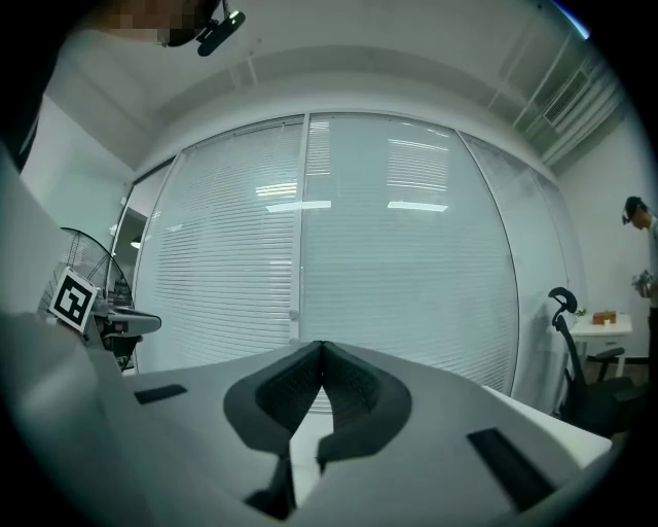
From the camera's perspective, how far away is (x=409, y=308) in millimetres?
501

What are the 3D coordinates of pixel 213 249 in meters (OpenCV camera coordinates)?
(-0.520, -0.062, 0.607)

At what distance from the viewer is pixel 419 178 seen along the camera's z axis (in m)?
0.616

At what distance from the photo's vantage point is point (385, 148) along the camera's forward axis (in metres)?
0.668

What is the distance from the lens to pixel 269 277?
0.563 metres

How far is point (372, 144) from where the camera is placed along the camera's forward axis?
0.678 metres

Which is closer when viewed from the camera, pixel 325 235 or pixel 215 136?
pixel 325 235

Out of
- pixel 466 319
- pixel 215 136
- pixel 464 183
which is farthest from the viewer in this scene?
pixel 215 136

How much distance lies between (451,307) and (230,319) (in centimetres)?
85.8

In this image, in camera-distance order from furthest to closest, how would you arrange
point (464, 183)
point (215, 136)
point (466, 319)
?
point (215, 136) → point (464, 183) → point (466, 319)

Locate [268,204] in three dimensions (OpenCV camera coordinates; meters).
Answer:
(-0.263, -0.261, 0.637)

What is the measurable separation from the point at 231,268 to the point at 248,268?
0.081 m

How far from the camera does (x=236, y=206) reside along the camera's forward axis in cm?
64.9

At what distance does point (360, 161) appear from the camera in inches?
25.77

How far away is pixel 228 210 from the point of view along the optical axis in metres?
0.648

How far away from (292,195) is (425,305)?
2.272 feet

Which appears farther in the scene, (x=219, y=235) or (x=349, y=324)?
(x=219, y=235)

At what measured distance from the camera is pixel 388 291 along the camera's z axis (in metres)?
0.519

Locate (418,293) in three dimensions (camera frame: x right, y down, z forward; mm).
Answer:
(327, 111, 509)

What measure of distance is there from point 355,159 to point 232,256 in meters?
0.715

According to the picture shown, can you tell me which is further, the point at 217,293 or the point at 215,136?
the point at 215,136

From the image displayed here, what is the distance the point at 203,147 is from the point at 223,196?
0.672 m

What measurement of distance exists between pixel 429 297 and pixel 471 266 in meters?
0.257
